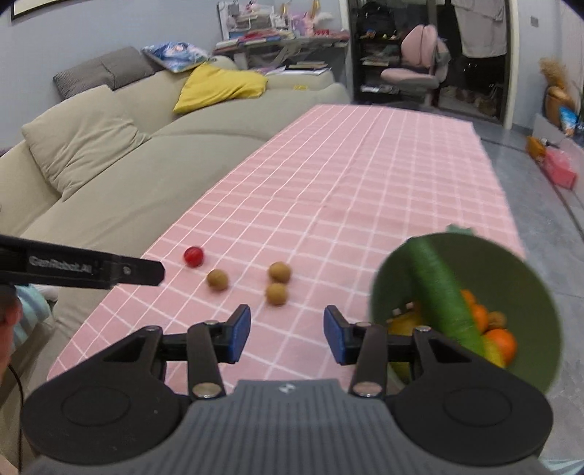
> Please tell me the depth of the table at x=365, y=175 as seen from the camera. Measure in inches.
19.6 inches
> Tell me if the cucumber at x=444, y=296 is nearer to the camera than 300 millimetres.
yes
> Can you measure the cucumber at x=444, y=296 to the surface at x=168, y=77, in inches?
60.0 inches
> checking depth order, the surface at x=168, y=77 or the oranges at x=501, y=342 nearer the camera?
the oranges at x=501, y=342
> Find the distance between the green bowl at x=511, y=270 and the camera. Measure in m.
0.211 metres
